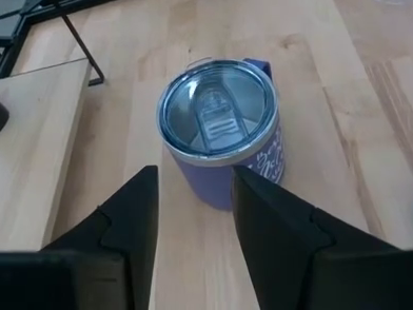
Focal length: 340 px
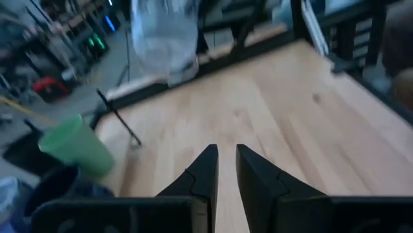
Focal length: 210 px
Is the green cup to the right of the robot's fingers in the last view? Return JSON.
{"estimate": false}
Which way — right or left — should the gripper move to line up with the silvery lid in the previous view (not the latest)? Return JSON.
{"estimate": "right"}
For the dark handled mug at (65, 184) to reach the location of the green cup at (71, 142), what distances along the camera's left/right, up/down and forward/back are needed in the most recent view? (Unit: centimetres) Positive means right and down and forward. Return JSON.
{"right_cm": 0.8, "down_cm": -7.2, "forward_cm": 0.3}
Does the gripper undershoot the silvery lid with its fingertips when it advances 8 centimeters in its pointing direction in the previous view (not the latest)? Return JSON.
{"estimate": true}
